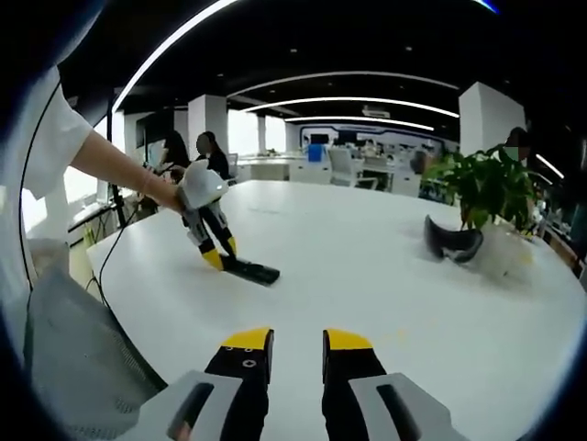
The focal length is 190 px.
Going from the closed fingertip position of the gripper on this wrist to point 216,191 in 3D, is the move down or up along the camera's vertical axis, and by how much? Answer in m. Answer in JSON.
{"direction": "up", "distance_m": 0.129}

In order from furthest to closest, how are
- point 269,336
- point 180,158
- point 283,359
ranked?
1. point 180,158
2. point 283,359
3. point 269,336

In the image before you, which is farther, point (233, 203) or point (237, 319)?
point (233, 203)

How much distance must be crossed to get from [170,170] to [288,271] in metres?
2.144

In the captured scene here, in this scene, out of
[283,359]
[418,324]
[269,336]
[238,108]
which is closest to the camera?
[269,336]

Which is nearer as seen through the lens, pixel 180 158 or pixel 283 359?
pixel 283 359

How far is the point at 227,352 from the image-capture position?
8.0 centimetres

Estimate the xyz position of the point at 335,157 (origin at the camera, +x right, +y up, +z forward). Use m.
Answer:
(0.460, 0.902, 2.059)

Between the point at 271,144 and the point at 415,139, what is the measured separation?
4318mm

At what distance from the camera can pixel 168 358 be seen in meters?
0.172

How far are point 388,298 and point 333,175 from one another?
2186 mm

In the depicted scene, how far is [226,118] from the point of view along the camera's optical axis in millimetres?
3520

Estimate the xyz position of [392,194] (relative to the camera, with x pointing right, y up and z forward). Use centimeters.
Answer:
(53.8, 23.4, 96.3)

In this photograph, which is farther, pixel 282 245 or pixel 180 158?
pixel 180 158

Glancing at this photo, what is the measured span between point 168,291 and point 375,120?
6209mm

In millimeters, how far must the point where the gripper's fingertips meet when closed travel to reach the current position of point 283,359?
113

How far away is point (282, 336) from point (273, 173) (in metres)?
3.252

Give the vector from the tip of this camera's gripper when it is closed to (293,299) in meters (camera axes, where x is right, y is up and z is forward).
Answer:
(-0.013, -0.042, 0.164)

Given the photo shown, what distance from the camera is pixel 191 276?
13.25 inches

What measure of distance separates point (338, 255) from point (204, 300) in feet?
0.921

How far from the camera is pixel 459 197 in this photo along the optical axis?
0.369 metres

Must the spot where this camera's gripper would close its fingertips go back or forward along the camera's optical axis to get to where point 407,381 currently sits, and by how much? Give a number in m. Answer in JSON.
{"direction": "back", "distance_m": 0.078}

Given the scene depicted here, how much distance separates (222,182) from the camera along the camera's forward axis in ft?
1.016

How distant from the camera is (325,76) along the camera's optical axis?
2.742 meters

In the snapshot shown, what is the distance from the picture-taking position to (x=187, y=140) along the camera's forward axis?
3590 millimetres

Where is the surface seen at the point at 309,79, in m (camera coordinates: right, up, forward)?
(0.289, 3.124, 2.921)

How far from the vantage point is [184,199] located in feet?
0.952
